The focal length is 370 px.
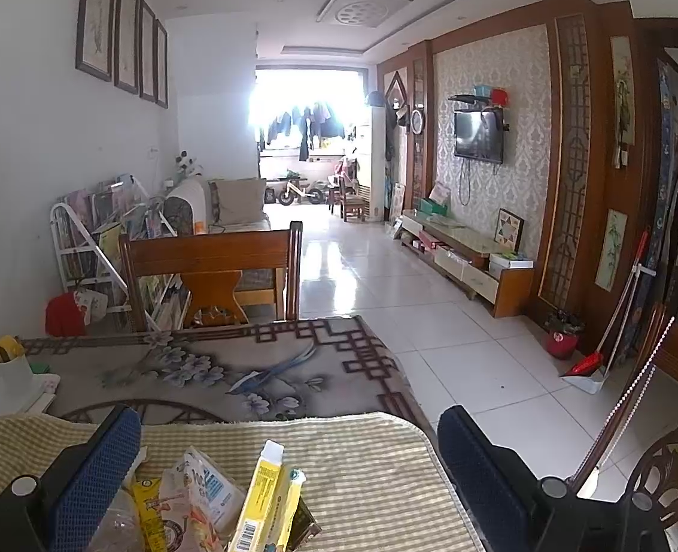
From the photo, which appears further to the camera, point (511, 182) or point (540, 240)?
point (511, 182)

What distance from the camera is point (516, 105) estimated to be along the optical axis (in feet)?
8.23

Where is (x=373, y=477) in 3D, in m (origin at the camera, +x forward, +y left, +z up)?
(0.412, -0.050, -0.250)

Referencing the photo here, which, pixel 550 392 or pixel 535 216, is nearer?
pixel 550 392

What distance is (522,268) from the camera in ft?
8.03

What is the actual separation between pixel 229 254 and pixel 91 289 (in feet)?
2.02

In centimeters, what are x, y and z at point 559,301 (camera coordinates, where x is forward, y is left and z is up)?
(222.8, -154.4, -14.2)

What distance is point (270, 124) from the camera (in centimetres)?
508.7

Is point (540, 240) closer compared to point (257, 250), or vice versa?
point (257, 250)

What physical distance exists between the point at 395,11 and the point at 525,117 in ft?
5.13

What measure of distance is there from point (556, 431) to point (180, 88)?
3881 millimetres

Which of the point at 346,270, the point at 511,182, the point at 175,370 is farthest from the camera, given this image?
the point at 346,270

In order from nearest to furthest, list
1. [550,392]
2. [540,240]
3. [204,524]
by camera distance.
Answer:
[204,524] < [550,392] < [540,240]

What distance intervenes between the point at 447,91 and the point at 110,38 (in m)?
3.22

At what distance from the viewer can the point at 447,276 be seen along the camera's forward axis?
3.23 m

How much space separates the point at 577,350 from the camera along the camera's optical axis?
2050 mm

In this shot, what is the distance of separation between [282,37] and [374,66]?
1.91m

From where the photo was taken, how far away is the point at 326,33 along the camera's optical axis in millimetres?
3610

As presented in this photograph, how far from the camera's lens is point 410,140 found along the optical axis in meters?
4.31

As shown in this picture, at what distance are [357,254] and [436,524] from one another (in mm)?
3456

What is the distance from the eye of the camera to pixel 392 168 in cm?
496.9

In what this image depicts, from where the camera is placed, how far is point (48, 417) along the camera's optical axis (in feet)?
1.33

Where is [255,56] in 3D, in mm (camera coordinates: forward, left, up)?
(3083, 729, 2162)
